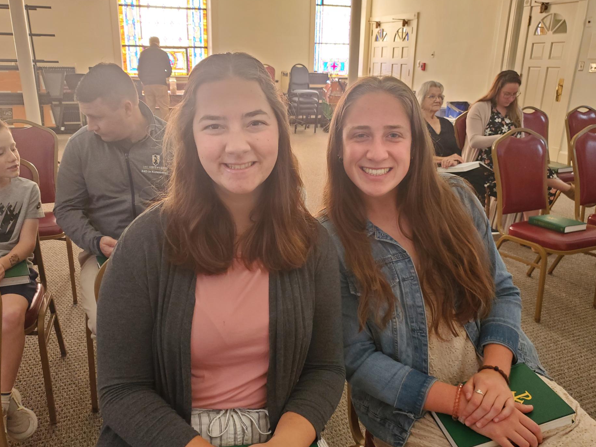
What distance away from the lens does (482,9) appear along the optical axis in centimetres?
727

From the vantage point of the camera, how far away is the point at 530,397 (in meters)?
1.01

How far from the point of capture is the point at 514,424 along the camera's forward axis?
94 centimetres

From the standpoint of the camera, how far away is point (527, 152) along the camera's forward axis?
2603 millimetres

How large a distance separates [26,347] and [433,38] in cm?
863

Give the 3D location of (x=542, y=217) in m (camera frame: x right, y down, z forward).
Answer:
(1.45, -0.04, 2.60)

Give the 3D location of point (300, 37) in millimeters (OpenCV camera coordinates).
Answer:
(58, -4457, 10487)

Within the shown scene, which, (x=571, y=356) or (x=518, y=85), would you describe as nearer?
(x=571, y=356)

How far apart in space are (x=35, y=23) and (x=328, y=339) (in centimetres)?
1015

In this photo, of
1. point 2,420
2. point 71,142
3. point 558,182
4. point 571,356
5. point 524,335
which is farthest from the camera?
point 558,182

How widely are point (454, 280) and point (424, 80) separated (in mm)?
8524

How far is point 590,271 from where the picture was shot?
313 cm

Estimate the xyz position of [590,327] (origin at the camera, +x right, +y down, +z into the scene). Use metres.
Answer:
(1.63, 0.58, 2.45)

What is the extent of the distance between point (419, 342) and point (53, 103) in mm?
8628

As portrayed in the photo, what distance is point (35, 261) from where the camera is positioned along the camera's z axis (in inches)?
76.8

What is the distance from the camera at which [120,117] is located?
1.78 m

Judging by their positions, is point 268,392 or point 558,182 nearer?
point 268,392

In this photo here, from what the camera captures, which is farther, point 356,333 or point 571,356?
point 571,356

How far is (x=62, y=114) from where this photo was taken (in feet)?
25.7

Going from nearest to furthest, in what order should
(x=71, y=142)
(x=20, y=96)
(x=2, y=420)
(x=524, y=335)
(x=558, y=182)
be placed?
1. (x=2, y=420)
2. (x=524, y=335)
3. (x=71, y=142)
4. (x=558, y=182)
5. (x=20, y=96)

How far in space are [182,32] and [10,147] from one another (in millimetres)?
9287

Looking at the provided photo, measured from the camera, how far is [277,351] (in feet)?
3.05

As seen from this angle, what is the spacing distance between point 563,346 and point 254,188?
2.13 metres
